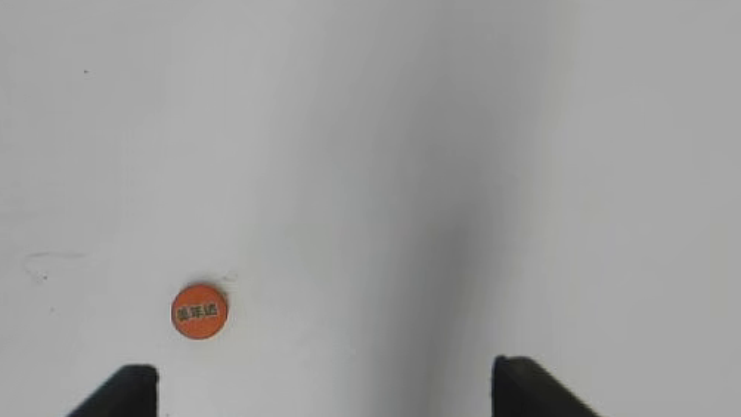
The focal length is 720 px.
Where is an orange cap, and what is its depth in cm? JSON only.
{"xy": [200, 309], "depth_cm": 38.5}
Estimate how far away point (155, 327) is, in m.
0.387
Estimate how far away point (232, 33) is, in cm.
38.6
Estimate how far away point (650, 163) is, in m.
0.395
